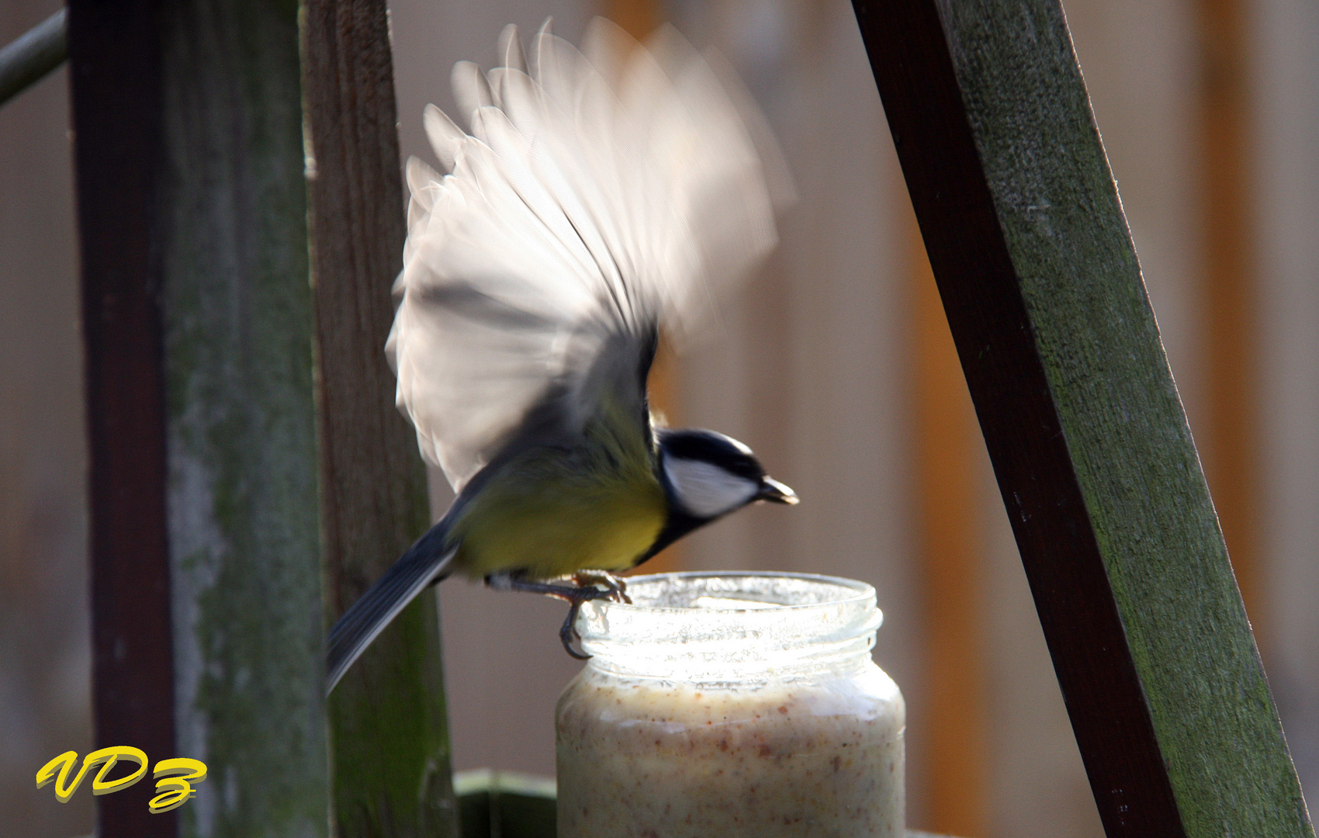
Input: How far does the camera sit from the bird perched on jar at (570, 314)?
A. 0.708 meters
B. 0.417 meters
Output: B
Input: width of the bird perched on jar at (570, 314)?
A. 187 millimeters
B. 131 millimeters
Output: B
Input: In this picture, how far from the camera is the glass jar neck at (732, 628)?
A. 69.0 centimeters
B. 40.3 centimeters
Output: B
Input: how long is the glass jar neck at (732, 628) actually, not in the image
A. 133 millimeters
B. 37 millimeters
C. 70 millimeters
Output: C
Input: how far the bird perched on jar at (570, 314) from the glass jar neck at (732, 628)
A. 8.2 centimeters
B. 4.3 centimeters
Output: A
